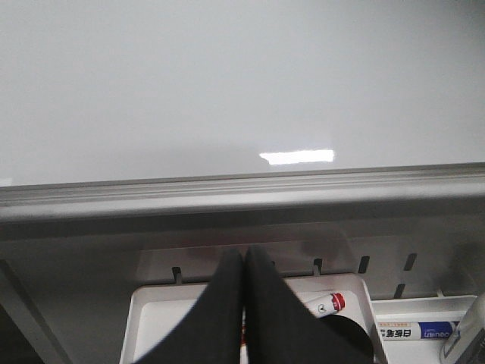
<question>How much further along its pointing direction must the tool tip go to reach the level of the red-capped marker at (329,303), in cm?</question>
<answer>15.6 cm.</answer>
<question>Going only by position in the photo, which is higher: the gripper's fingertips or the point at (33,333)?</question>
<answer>The gripper's fingertips.</answer>
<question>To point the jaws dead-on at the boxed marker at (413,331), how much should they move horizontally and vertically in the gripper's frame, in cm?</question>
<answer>15.1 cm to the right; 17.7 cm down.</answer>
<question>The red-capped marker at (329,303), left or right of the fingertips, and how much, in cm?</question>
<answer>7.2 cm to the right.</answer>
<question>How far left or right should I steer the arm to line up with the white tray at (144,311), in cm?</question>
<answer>8.4 cm to the left.</answer>
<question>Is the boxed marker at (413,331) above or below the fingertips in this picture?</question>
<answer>Below.</answer>
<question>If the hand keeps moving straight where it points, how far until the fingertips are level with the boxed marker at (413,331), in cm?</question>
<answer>16.3 cm.</answer>
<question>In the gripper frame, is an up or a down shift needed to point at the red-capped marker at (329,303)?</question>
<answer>Down.</answer>
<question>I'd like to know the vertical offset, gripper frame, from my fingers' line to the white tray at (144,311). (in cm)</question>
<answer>14.8 cm down.</answer>
